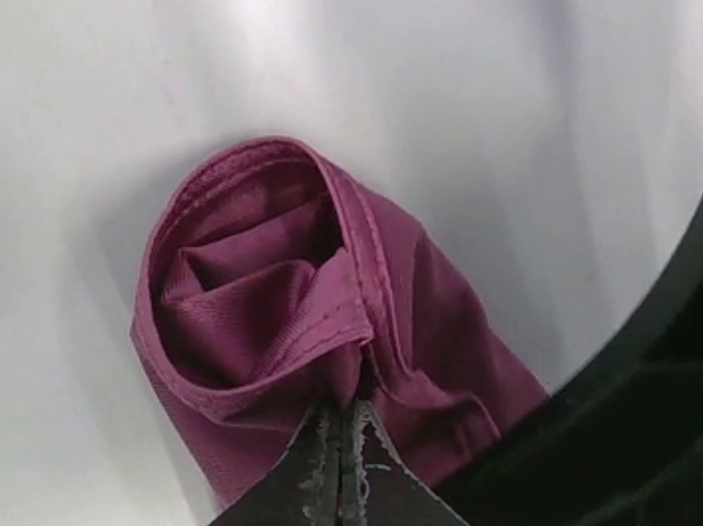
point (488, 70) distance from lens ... 19 cm
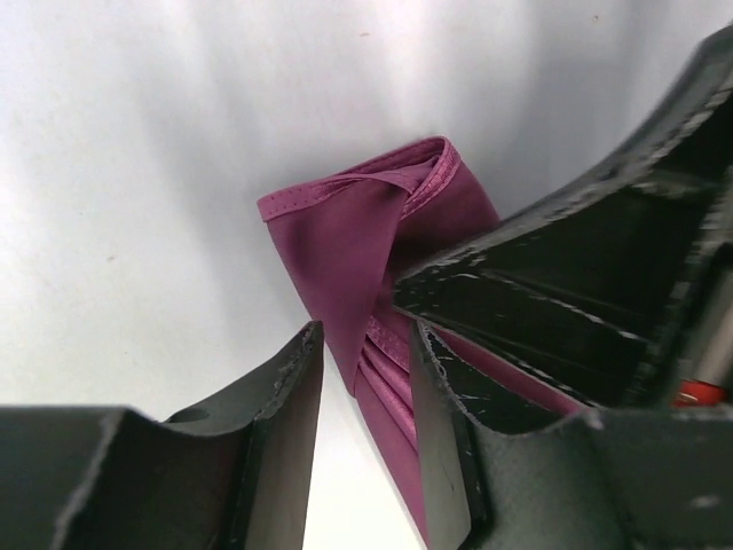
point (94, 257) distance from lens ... 17 cm
